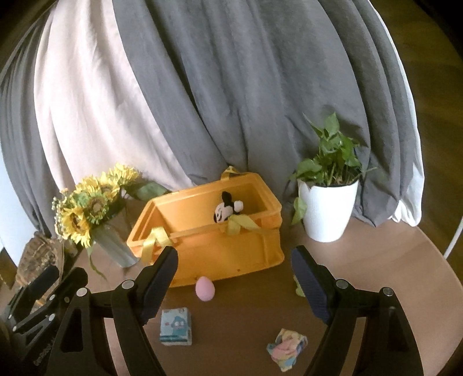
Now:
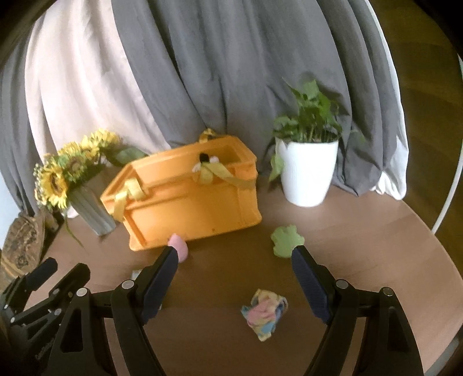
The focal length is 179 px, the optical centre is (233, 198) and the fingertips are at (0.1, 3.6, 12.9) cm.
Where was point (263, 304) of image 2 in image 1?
[287, 343]
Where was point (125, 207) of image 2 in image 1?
[153, 253]
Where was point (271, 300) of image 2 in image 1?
[293, 340]
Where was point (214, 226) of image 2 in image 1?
[239, 267]
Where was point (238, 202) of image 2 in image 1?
[263, 247]
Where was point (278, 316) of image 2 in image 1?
[299, 352]
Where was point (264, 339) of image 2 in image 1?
[286, 370]
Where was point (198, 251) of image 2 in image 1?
[224, 291]
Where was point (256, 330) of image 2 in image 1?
[279, 363]
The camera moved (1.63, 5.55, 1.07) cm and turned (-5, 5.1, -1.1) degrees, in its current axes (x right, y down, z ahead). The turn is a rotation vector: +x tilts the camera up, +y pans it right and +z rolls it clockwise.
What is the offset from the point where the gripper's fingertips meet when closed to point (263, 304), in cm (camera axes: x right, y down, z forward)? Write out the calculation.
Match in image 1: (287, 343)
Lens distortion: too large to triangulate
Depth ≈ 18.9 cm
Right of the camera ≈ 3.6 cm
Down from the camera ≈ 13.0 cm
Offset = (right, down, depth) - fingertips = (3.6, 13.0, 18.9) - (0.1, 3.6, 12.9) = (3.5, 9.4, 6.0) cm
Between the fingers? no
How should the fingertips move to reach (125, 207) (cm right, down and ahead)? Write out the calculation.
Match in image 1: (153, 253)
Lens distortion: too large to triangulate
Depth ≈ 27.1 cm
Right of the camera ≈ -19.0 cm
Down from the camera ≈ 1.6 cm
Offset = (right, down, depth) - fingertips = (-19.0, 1.6, 27.1) - (0.1, 3.6, 12.9) = (-19.1, -2.0, 14.2) cm
Between the fingers? no
